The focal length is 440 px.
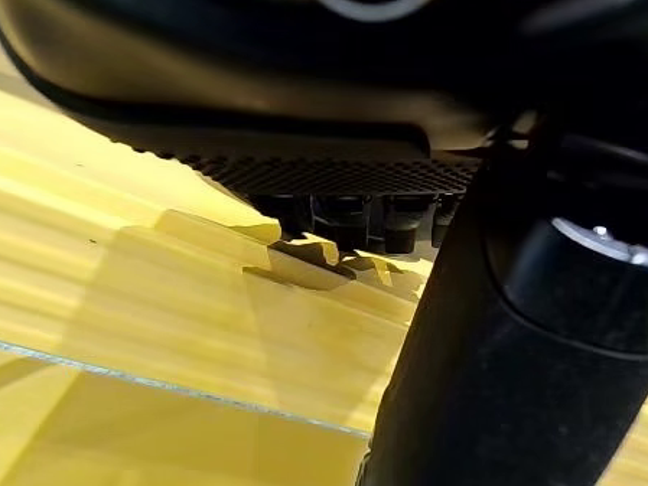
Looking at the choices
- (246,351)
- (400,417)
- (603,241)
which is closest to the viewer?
(603,241)

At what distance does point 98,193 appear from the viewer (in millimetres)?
118

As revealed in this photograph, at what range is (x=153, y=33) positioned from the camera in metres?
0.060

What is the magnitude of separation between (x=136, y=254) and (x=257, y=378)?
1.72 inches

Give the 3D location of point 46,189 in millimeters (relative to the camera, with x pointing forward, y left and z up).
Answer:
(116, 65, 12)

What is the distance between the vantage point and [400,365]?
0.079m

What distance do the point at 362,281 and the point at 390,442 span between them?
4.6 centimetres

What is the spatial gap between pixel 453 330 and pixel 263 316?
60 millimetres

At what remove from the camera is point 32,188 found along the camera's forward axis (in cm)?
11.5

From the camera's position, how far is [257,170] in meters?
0.082

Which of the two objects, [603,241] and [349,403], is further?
[349,403]

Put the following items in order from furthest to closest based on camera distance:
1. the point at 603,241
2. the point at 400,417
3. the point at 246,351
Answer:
the point at 246,351 → the point at 400,417 → the point at 603,241

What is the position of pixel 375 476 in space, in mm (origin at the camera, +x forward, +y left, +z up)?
(86, -11, -48)

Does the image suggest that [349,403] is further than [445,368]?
Yes

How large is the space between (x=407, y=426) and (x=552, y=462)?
0.025 meters

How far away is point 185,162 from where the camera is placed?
0.262 ft

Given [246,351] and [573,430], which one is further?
[246,351]

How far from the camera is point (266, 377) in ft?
0.392

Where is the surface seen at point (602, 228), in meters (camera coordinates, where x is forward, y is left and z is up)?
(0.053, -0.037, 0.002)

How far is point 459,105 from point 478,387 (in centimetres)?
4.1

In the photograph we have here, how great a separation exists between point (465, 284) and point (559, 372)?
0.019 m

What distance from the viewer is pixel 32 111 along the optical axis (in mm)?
219

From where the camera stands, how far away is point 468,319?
6.5cm
